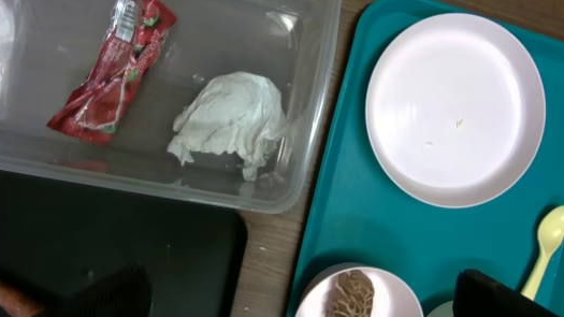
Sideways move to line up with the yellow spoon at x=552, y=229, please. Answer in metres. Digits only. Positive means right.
0.263
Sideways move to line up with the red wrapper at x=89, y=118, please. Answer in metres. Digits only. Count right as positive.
-0.179
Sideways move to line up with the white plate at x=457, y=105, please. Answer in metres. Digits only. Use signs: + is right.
0.156
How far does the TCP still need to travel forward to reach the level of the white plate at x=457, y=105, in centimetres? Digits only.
27.2
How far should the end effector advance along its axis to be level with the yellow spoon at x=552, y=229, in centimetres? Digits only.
22.6
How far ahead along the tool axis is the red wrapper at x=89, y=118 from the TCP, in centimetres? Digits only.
20.3
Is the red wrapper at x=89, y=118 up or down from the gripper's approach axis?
down
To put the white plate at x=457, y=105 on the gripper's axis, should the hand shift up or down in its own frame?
down
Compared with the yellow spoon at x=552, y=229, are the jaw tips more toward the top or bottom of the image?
bottom
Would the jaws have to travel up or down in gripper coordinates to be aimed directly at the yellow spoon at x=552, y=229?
down
